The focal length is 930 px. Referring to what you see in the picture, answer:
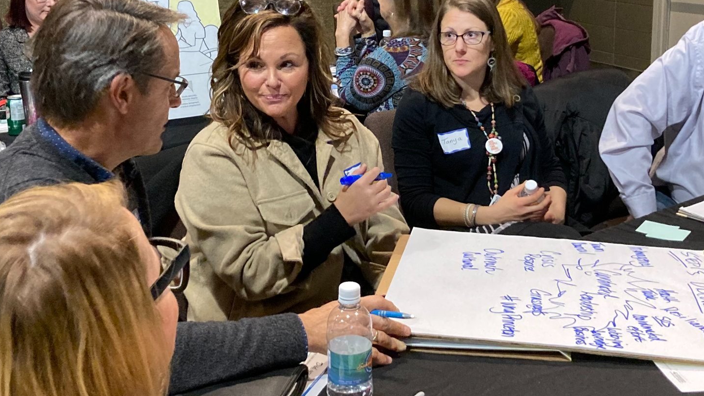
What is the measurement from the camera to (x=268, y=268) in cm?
207

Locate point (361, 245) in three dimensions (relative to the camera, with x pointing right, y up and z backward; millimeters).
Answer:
(25, -119, -2332)

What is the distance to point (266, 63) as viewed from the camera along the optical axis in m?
2.23

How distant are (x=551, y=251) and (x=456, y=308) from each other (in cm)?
36

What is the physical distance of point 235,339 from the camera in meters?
1.52

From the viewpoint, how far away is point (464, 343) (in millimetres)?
1624

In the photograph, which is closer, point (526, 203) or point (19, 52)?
point (526, 203)

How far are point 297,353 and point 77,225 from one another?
70 centimetres

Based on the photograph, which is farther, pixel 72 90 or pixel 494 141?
pixel 494 141

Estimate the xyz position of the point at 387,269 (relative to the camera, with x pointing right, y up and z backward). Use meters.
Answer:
(0.07, -0.14, -1.88)

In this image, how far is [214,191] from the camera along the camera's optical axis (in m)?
2.13

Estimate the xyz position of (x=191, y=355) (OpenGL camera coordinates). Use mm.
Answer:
(-253, -249, -1471)

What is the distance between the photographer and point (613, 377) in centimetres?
153

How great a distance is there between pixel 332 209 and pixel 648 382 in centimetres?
84

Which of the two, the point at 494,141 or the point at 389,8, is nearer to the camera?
the point at 494,141

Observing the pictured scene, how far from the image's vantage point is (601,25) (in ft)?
25.5

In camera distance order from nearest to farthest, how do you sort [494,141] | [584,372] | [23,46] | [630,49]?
[584,372], [494,141], [23,46], [630,49]

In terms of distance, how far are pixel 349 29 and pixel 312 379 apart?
125 inches

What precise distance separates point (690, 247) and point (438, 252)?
61 centimetres

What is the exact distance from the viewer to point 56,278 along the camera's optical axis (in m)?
0.87

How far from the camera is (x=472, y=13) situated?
110 inches

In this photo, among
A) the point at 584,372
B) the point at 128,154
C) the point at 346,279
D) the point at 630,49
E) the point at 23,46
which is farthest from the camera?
the point at 630,49

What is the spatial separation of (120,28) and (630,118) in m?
1.69
